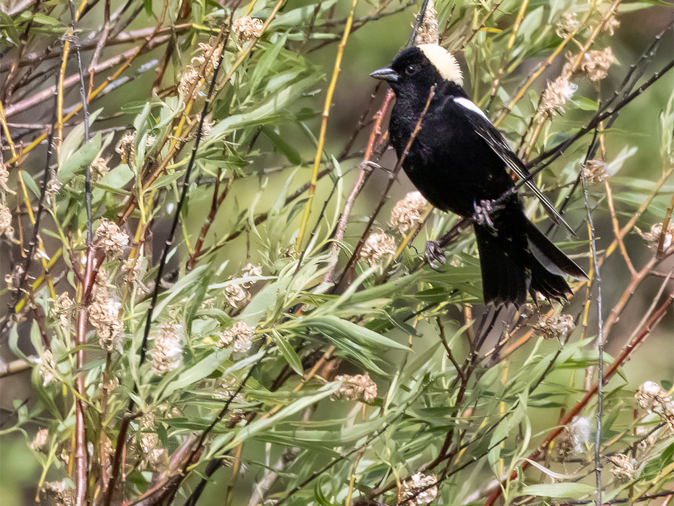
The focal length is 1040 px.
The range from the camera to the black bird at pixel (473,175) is 62.2 cm.
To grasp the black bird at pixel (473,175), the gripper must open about 5.7 cm.
